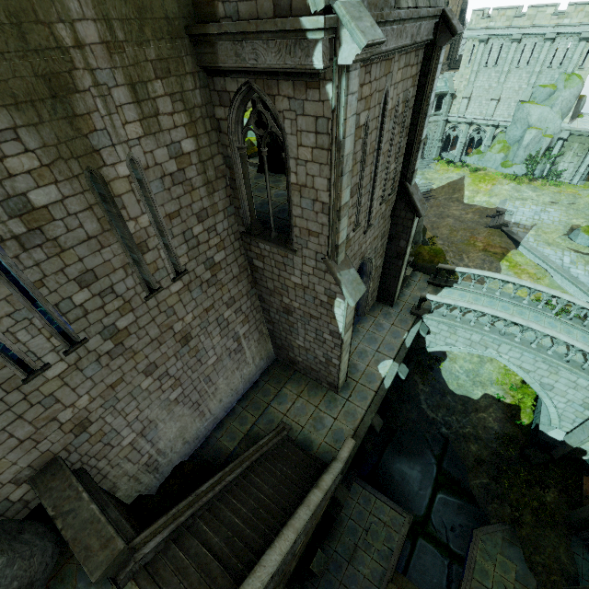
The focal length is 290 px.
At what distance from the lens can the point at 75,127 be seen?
19.0 ft

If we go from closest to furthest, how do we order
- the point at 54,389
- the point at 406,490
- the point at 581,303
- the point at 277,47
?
the point at 277,47, the point at 54,389, the point at 581,303, the point at 406,490

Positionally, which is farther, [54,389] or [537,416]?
[537,416]

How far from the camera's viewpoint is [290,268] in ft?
33.8

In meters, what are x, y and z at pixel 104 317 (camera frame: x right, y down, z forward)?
(-4.97, 0.59, 7.70)

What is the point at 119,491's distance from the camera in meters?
9.66

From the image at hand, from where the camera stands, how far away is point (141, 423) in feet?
31.6

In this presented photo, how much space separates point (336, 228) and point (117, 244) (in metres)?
5.70

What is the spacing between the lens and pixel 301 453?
38.3 feet

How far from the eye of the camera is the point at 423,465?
56.3 feet

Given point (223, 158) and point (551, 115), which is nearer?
point (223, 158)

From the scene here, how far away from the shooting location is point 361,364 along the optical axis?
14.7 m

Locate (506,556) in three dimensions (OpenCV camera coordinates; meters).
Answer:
(10.04, 12.39, 13.94)

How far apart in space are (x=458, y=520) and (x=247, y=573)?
1350cm

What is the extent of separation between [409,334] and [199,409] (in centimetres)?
1123

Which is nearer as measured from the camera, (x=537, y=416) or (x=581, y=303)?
(x=581, y=303)

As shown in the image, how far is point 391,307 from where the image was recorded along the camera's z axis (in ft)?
57.6

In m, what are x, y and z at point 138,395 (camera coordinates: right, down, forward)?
(-4.89, 3.16, 9.23)

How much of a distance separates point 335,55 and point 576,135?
46.7 meters

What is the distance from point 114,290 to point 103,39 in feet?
17.4

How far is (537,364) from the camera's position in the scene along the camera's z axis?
14.4 metres

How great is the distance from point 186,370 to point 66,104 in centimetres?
806

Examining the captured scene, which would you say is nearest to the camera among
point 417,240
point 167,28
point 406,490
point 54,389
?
point 167,28
